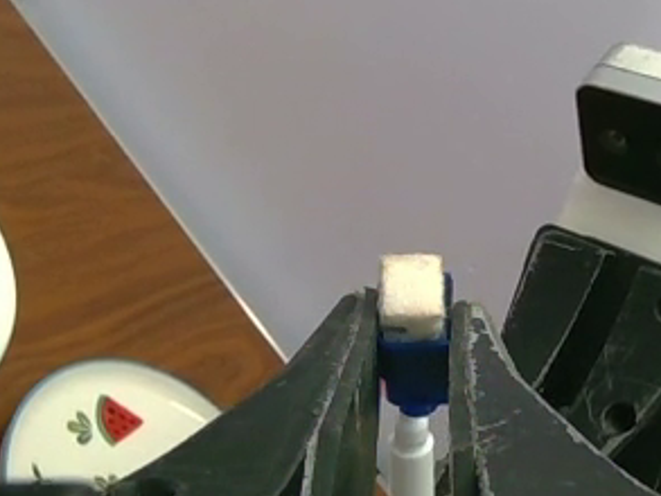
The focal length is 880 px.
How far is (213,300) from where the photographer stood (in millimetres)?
789

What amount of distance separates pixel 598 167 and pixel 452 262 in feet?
1.78

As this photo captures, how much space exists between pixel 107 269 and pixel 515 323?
1.712 feet

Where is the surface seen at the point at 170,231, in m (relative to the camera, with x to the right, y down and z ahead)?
(-0.139, -0.017, 0.813)

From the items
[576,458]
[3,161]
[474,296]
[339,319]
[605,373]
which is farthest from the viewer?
[474,296]

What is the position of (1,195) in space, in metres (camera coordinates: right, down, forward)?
(-0.240, -0.041, 0.688)

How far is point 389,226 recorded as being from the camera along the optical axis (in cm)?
81.8

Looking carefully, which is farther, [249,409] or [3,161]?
[3,161]

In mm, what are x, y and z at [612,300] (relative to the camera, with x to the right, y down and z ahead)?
(79, 15, 241)

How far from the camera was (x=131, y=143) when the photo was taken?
3.018ft

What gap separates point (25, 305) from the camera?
2.079ft

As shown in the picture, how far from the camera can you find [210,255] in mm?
900

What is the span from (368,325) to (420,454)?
48 mm

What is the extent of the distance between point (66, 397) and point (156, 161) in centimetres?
36.7

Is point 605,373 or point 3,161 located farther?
point 3,161

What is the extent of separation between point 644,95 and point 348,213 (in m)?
0.61

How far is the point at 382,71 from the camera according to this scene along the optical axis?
79.7cm

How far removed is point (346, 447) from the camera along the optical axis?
0.306ft

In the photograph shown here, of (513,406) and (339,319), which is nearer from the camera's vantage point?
(513,406)

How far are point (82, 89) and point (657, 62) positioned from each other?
78.3cm

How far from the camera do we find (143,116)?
911mm

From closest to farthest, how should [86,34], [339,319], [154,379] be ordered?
[339,319], [154,379], [86,34]

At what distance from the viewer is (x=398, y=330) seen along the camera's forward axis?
0.443 ft
